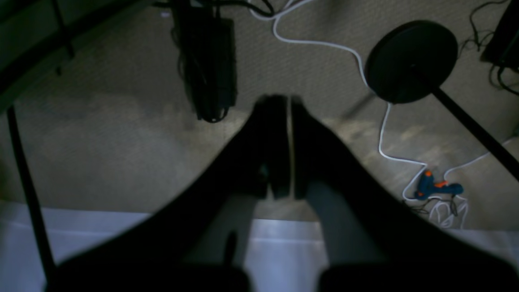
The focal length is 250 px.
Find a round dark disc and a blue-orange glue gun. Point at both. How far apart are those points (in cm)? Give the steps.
Round dark disc: pixel (419, 45), depth: about 56.9 cm
Blue-orange glue gun: pixel (429, 188), depth: about 94.1 cm
Difference in the image plane: about 48.0 cm
Depth difference = 94.1 - 56.9 = 37.2 cm
Total distance = sqrt(difference in the image plane^2 + depth difference^2) = sqrt(48.0^2 + 37.2^2) = 60.7 cm
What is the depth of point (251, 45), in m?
0.575
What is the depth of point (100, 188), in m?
0.907
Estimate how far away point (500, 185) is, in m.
0.983
